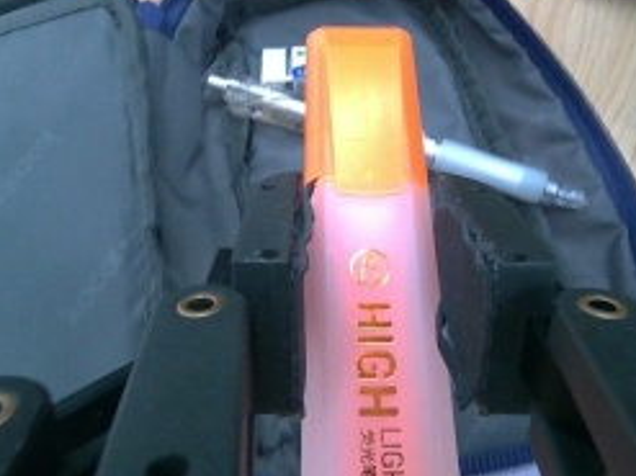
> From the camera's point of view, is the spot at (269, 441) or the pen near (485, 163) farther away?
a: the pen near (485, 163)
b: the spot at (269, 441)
a: the pen near (485, 163)
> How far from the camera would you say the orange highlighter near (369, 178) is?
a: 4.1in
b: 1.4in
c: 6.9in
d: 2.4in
a: 4.1in
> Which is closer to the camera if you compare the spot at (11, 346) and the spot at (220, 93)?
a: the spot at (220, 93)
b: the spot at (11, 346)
b: the spot at (11, 346)
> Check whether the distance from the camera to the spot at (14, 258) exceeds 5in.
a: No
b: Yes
b: Yes
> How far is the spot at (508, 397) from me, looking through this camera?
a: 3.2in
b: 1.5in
a: 3.2in
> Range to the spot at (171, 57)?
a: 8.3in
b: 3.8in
a: 8.3in
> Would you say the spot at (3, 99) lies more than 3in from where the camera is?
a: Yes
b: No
a: Yes
